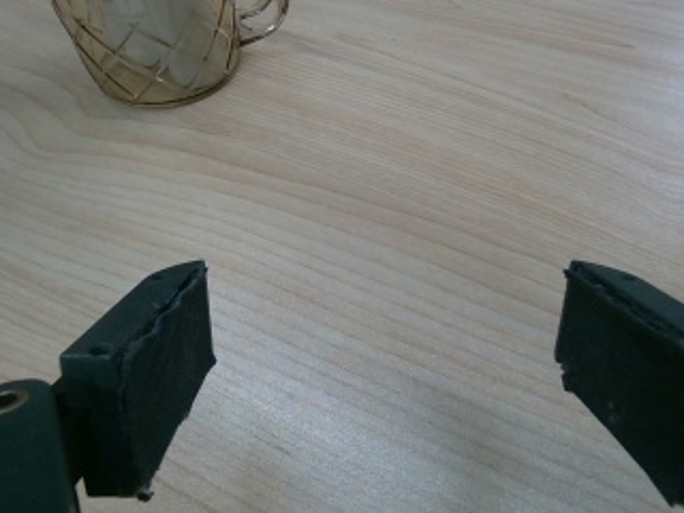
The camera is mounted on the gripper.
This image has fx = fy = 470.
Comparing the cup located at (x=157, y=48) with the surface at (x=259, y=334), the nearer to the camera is the surface at (x=259, y=334).
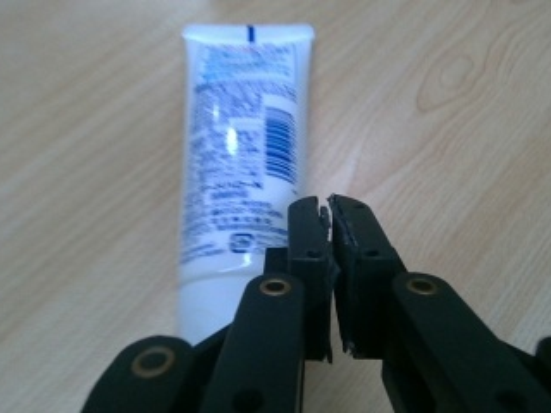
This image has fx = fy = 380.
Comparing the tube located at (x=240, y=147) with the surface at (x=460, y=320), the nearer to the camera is the surface at (x=460, y=320).
